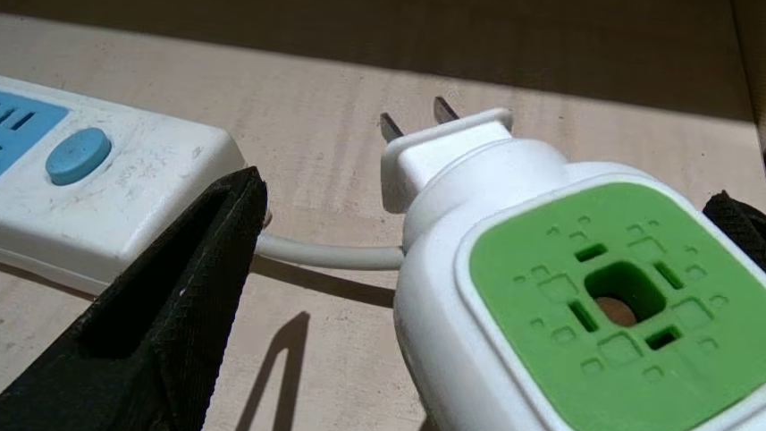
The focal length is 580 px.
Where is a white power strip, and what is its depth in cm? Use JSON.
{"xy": [29, 174], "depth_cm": 16.0}
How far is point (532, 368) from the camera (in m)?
0.067
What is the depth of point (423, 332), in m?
0.075
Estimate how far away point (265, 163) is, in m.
0.205
